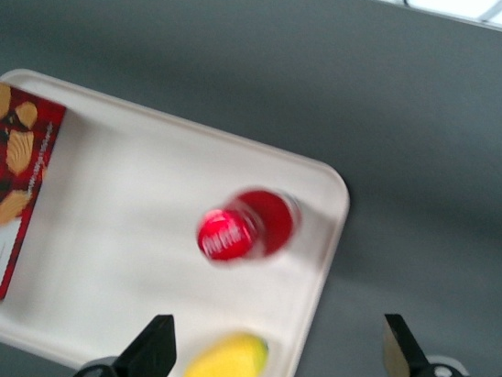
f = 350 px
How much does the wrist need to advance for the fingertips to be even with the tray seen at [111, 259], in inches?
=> Approximately 8 inches.
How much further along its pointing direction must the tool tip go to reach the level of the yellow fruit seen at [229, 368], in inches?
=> That'd be 5 inches.
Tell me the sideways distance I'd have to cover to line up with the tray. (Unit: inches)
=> 7 inches to the left, roughly.
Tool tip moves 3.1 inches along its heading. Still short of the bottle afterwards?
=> no
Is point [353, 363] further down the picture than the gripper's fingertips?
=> Yes.
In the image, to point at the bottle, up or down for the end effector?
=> Up in the wrist-cam view.
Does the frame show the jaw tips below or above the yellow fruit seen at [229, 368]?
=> In the frame, the jaw tips are above the yellow fruit seen at [229, 368].
